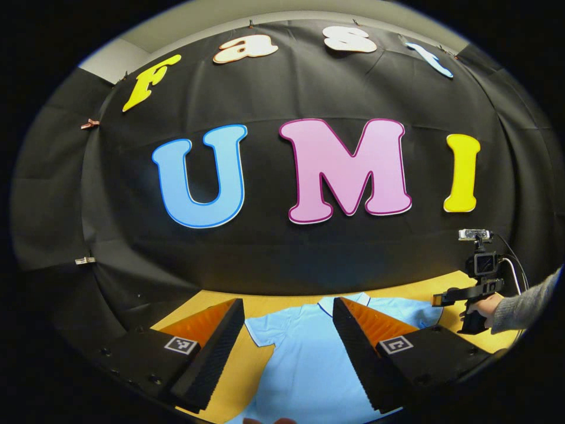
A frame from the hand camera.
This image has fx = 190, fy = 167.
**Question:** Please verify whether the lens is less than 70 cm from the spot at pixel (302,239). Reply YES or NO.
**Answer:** YES

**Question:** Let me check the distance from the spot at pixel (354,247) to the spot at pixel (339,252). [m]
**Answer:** 0.047 m

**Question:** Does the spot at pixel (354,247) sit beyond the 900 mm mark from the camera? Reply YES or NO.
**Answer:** NO

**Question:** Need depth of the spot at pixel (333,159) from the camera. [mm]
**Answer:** 443 mm

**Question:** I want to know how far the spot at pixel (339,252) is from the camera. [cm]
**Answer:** 51.0 cm

